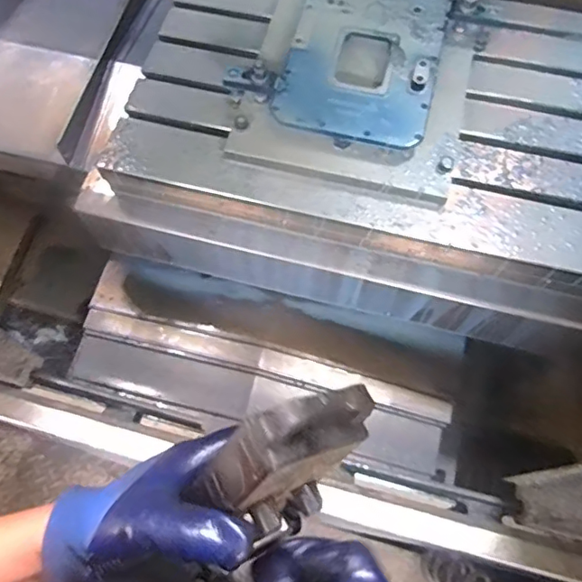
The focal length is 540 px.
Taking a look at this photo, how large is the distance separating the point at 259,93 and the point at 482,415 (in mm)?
856

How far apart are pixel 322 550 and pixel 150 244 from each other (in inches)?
33.46

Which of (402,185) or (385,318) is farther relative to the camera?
(385,318)

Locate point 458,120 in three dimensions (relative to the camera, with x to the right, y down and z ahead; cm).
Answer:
(29.8, -30.4, 98.4)

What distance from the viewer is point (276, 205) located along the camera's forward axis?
3.090ft

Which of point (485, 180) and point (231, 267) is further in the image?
point (231, 267)

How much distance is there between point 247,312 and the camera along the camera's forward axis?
1.178 m

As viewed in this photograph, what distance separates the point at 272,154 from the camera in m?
0.945

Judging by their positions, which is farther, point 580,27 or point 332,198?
point 580,27

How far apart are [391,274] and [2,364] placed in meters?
0.668

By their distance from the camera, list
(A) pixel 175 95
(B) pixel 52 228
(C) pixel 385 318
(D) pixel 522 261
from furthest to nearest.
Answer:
(B) pixel 52 228 → (C) pixel 385 318 → (A) pixel 175 95 → (D) pixel 522 261

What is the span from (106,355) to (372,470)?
633 mm

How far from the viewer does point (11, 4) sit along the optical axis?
4.040 feet

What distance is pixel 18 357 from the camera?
2.848 ft

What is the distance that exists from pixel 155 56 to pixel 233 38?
0.528 feet

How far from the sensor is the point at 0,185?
1.385 meters

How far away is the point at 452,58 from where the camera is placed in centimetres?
102.3

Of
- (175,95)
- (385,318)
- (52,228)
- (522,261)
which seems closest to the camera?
(522,261)

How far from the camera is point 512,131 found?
99.3 centimetres

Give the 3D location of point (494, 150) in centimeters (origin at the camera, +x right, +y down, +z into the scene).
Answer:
(35.8, -24.9, 97.8)

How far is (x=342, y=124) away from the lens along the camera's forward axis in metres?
0.913

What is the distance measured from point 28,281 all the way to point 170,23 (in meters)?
0.846

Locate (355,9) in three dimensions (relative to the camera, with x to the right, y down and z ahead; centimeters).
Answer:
(11.8, -51.7, 100.5)
